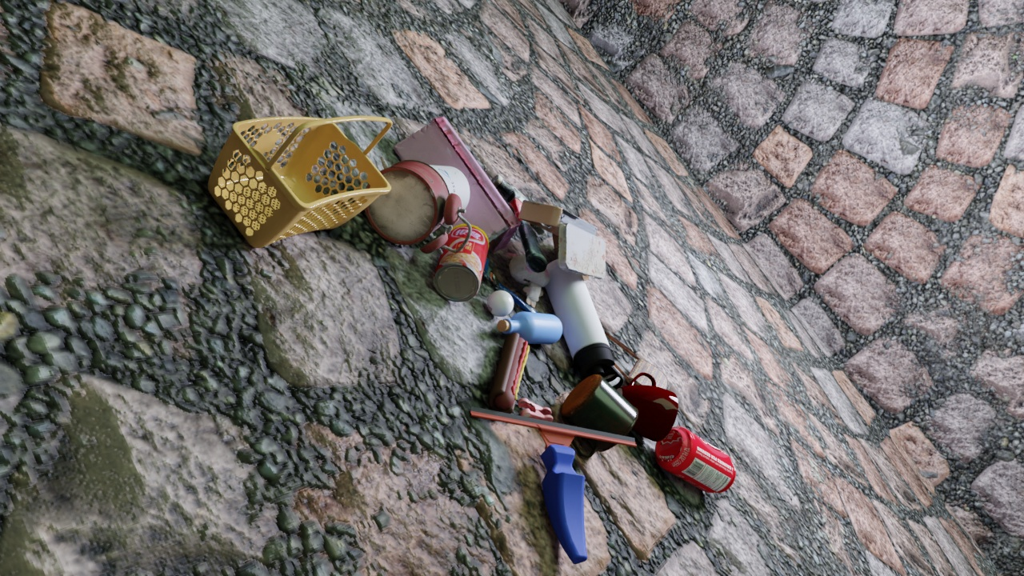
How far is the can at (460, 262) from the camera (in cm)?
107.1
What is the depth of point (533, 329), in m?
1.088
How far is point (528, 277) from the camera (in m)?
1.217
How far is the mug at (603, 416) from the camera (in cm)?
106.4
